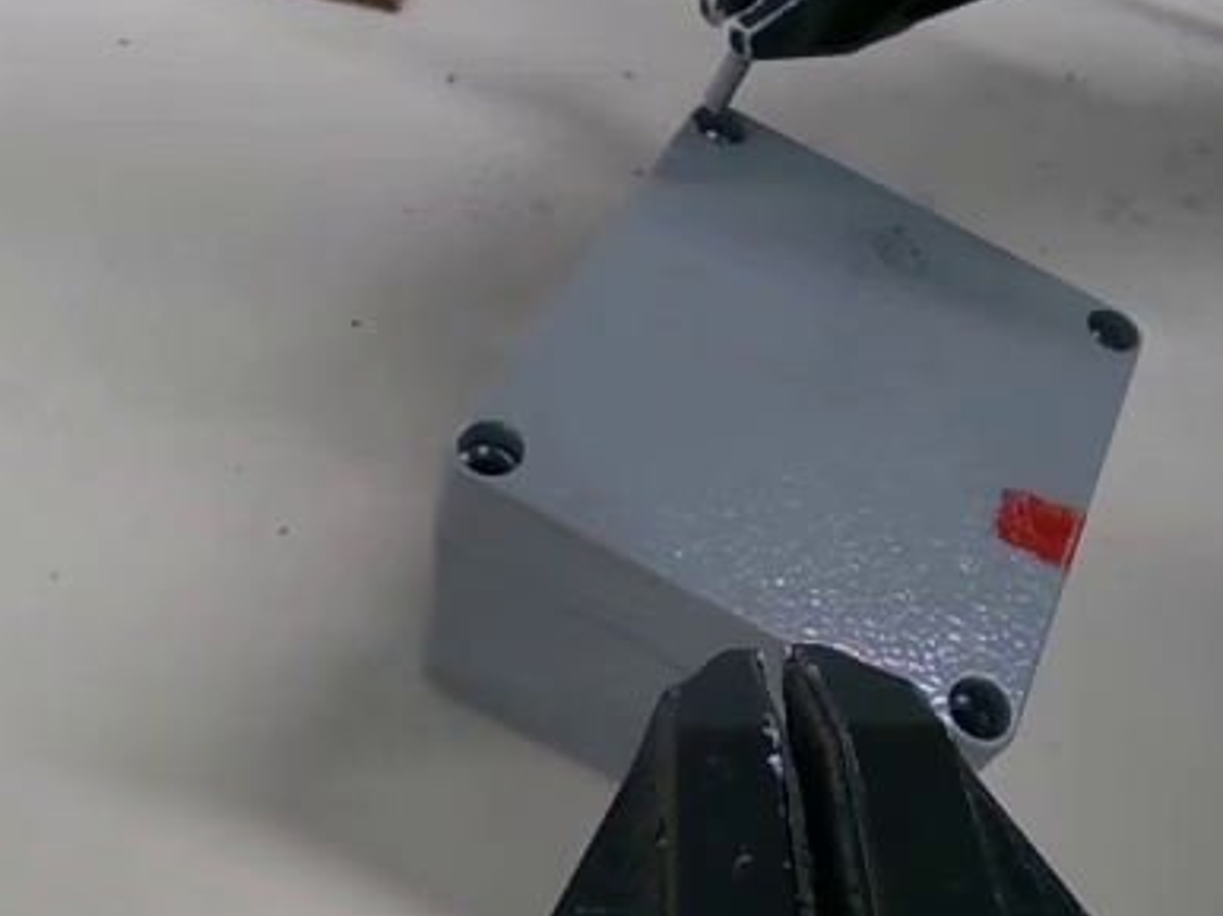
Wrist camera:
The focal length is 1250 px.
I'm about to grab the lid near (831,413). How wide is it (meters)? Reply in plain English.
For the lid near (831,413), the width is 0.070 meters.

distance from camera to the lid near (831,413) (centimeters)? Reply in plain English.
Looking through the camera, the lid near (831,413) is about 15.5 centimeters away.

